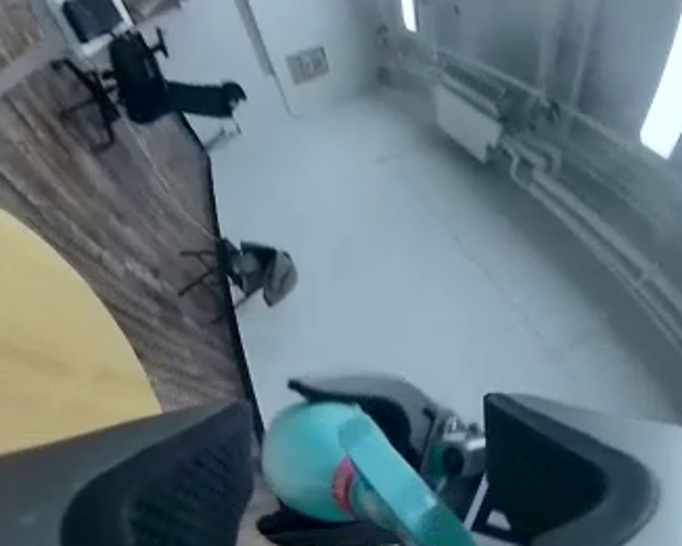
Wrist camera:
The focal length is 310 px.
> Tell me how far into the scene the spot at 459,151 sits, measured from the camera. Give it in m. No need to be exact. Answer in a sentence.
The depth of the spot at 459,151 is 3.4 m.
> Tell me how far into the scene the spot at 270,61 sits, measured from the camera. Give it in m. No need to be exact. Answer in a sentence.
The depth of the spot at 270,61 is 4.1 m.
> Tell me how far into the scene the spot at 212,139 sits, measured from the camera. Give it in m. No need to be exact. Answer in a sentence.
The depth of the spot at 212,139 is 4.6 m.
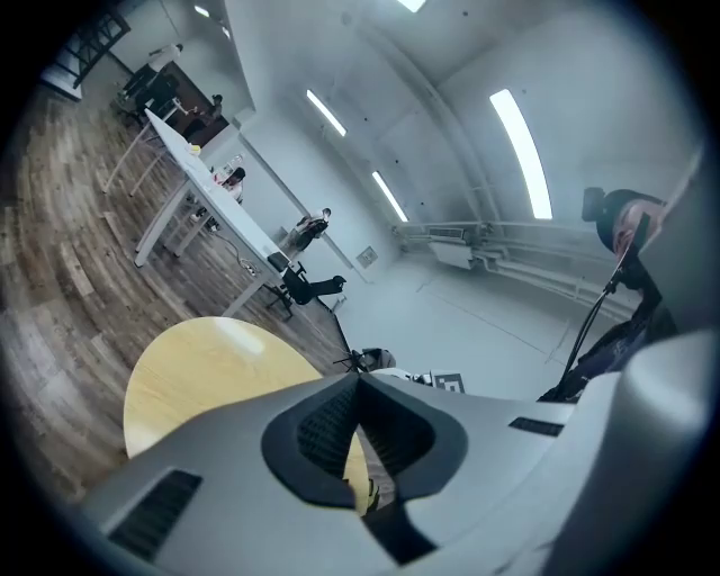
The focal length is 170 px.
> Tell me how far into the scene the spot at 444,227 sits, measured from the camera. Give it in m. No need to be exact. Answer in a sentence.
The depth of the spot at 444,227 is 3.2 m.
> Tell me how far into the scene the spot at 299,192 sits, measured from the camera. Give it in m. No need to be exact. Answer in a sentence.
The depth of the spot at 299,192 is 4.2 m.
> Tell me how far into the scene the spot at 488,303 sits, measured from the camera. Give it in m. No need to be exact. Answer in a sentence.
The depth of the spot at 488,303 is 2.5 m.
